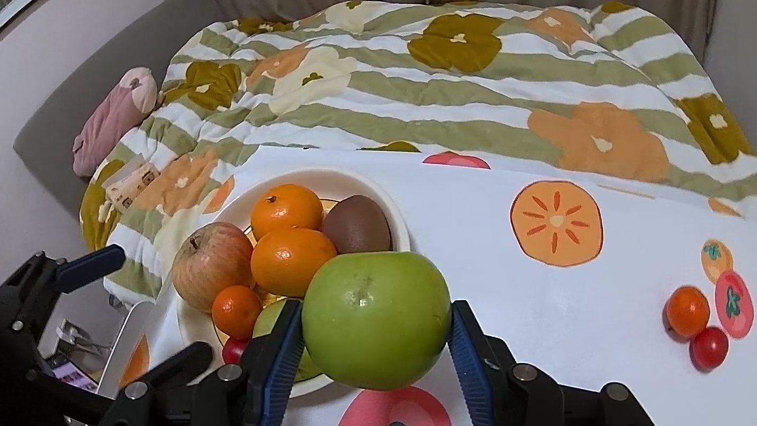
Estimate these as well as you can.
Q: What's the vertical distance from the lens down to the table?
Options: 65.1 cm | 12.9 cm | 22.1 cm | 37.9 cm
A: 22.1 cm
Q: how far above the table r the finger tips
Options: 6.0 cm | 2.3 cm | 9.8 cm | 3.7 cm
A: 9.8 cm
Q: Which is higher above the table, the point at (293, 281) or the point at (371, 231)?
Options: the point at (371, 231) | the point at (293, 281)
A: the point at (293, 281)
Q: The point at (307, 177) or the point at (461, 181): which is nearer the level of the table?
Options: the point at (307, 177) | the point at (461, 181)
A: the point at (461, 181)
